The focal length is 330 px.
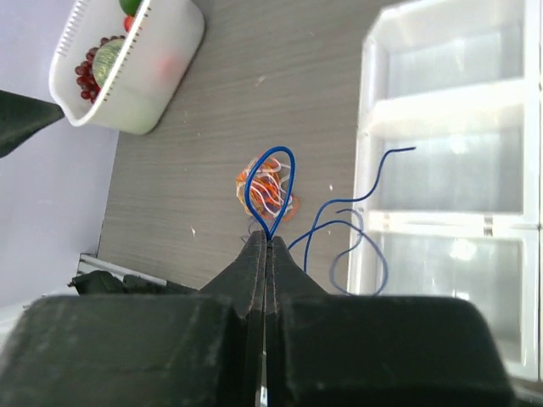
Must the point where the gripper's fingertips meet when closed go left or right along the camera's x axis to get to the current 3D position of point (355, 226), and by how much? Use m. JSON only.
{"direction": "right", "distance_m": 0.102}

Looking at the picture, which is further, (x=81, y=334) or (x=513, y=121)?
(x=513, y=121)

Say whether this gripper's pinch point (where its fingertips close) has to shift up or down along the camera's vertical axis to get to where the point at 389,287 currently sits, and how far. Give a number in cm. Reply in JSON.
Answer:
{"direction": "down", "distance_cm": 8.5}

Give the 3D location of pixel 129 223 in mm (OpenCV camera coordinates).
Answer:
(-315, 44, 727)

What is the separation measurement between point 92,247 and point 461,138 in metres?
0.845

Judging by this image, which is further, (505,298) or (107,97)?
(107,97)

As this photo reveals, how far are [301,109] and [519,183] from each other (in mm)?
300

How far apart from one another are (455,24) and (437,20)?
0.021 m

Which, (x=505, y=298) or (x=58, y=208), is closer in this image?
(x=505, y=298)

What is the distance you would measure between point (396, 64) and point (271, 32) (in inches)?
9.46

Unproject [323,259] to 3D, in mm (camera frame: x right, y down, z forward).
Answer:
(70, 77, 459)

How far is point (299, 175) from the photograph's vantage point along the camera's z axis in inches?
19.67

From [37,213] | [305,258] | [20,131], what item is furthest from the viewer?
[37,213]

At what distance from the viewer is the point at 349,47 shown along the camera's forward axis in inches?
19.01

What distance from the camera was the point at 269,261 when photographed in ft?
0.361

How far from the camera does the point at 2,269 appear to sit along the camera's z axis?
698 millimetres

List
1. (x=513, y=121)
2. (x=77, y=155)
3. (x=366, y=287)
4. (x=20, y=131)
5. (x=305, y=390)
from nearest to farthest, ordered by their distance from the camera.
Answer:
(x=305, y=390) → (x=20, y=131) → (x=513, y=121) → (x=366, y=287) → (x=77, y=155)

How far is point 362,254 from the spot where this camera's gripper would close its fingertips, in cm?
26.2

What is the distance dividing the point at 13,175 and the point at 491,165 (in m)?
0.863

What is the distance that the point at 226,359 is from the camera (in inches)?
1.72

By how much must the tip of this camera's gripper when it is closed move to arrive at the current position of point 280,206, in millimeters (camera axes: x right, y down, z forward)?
(14, -13, 343)

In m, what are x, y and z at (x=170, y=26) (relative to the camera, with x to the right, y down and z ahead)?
(-0.185, -0.320, 0.597)

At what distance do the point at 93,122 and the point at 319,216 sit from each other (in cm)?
46.1

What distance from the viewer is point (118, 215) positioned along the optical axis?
75.4cm

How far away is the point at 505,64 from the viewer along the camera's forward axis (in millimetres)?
367

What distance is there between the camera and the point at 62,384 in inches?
1.17

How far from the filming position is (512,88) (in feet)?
0.967
